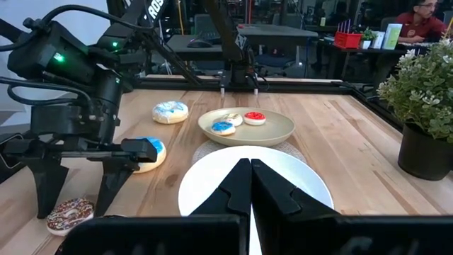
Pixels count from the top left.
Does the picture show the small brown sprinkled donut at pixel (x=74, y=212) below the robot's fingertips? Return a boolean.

True

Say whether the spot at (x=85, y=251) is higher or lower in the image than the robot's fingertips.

Lower

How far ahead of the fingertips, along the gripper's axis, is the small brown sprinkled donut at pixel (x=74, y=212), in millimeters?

126

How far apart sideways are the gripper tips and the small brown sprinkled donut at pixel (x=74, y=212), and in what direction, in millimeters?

left 199

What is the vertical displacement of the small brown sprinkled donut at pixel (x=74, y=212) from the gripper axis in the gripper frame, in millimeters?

down 135

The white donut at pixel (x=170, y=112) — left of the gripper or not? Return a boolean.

True

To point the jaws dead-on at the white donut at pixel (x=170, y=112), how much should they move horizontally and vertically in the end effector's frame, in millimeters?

left 147, then down 94

